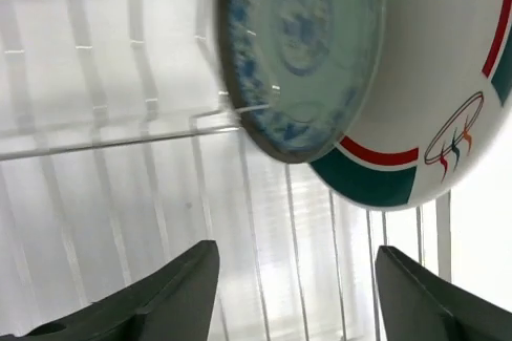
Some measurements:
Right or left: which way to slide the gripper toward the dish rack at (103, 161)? Hmm, left.
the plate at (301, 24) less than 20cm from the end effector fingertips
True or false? true
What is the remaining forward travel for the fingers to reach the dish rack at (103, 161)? Still 12cm.
